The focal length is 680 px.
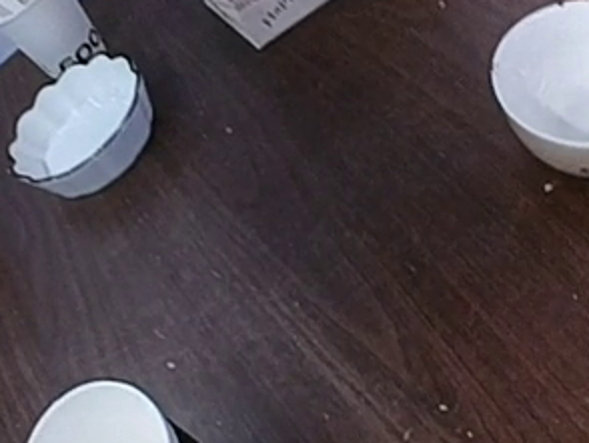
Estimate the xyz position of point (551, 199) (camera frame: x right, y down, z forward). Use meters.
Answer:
(0.158, -0.015, 0.398)

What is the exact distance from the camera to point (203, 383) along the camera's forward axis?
42.0 cm

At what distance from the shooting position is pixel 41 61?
24.92 inches

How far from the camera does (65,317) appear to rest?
49.4 centimetres

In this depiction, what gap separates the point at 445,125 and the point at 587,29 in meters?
0.119

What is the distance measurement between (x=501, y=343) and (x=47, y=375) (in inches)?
12.63

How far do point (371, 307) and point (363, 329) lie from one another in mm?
15

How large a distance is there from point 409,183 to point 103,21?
436mm

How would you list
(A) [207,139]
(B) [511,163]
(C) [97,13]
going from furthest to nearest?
(C) [97,13] > (A) [207,139] > (B) [511,163]

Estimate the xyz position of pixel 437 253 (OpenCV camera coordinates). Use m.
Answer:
(0.087, 0.019, 0.408)

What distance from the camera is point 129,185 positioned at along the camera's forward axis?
1.788ft

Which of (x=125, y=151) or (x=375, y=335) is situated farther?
(x=125, y=151)

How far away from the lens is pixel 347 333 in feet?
1.319

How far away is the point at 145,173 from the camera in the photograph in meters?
0.545

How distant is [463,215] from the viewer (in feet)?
1.364

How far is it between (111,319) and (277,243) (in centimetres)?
13.4

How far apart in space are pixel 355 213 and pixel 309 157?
0.064m

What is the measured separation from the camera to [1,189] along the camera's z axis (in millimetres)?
617

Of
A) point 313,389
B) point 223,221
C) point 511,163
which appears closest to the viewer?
point 313,389

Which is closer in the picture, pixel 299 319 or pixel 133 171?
pixel 299 319

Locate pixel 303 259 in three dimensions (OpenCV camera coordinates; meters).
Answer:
(0.006, 0.025, 0.443)

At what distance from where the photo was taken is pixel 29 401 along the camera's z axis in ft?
1.522

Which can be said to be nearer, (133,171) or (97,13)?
(133,171)
